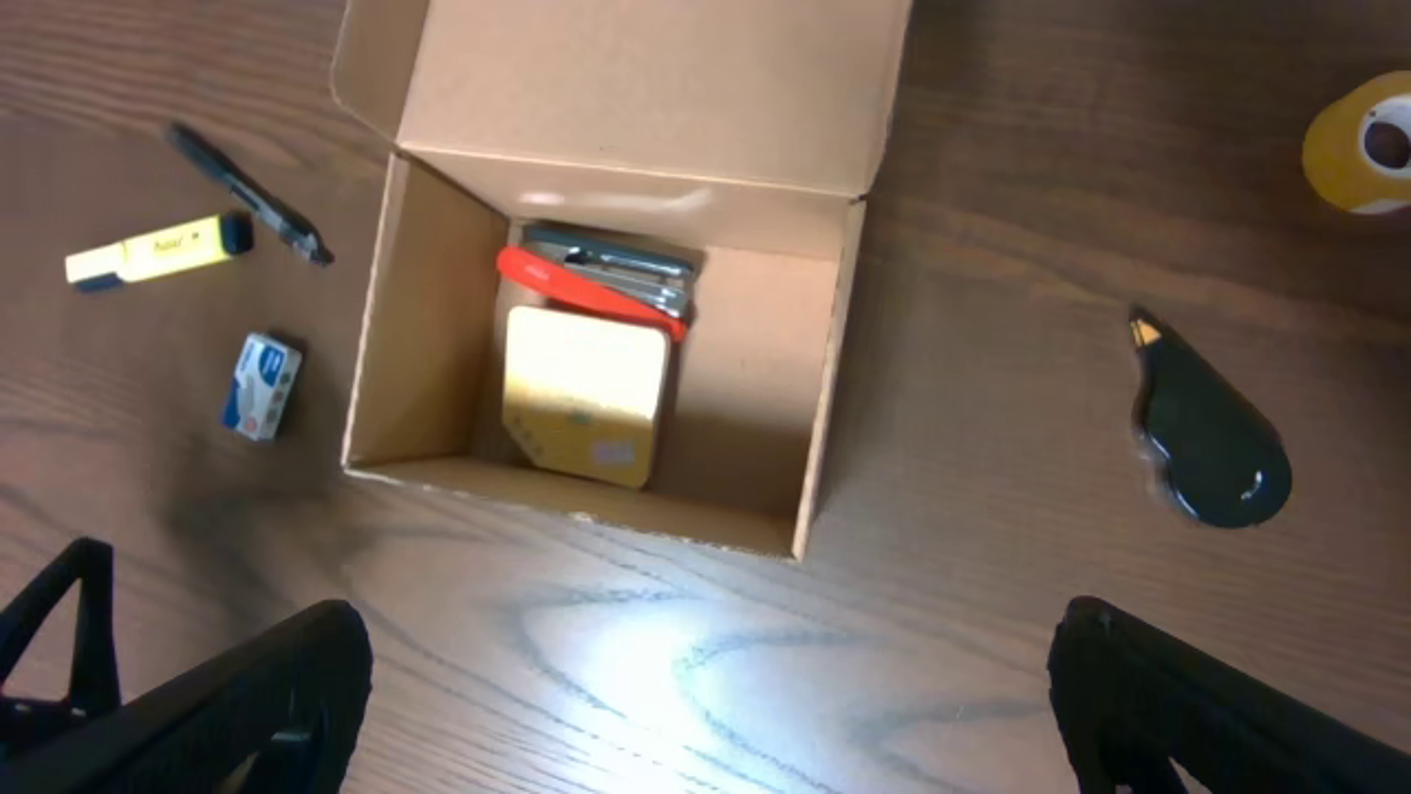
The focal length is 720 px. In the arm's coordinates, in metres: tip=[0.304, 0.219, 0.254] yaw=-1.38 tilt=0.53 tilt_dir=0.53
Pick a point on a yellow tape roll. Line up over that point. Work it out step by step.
Yellow tape roll: at (1359, 131)
Going straight down, the gripper lands at: (790, 524)
Error right in the picture ≈ 0.227 m
Error up in the picture ≈ 0.158 m
Picture right, in the arm's axes = (cos(yaw), sin(yaw)) = (cos(-1.38), sin(-1.38)) = (0.190, -0.982)
Picture up, in the arm's axes = (-sin(yaw), cos(yaw)) = (0.982, 0.190)
Move = error right * picture right + error up * picture up = 0.227 * (0.190, -0.982) + 0.158 * (0.982, 0.190) = (0.198, -0.193) m
Target = tip + move = (0.304, 0.219) + (0.198, -0.193) = (0.502, 0.026) m
Distance to move = sqrt(0.198^2 + (-0.193)^2) = 0.277 m
Lined up already (within 0.02 m)? 0.277 >= 0.02, so no
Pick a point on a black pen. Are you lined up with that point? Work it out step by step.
Black pen: at (287, 221)
Going straight down, the gripper lands at: (790, 524)
Error right in the picture ≈ -0.294 m
Error up in the picture ≈ 0.155 m
Picture right, in the arm's axes = (cos(yaw), sin(yaw)) = (cos(-1.38), sin(-1.38)) = (0.190, -0.982)
Picture up, in the arm's axes = (-sin(yaw), cos(yaw)) = (0.982, 0.190)
Move = error right * picture right + error up * picture up = -0.294 * (0.190, -0.982) + 0.155 * (0.982, 0.190) = (0.096, 0.318) m
Target = tip + move = (0.304, 0.219) + (0.096, 0.318) = (0.400, 0.537) m
Distance to move = sqrt(0.096^2 + 0.318^2) = 0.332 m
Lined up (within 0.02 m)? 0.332 >= 0.02, so no
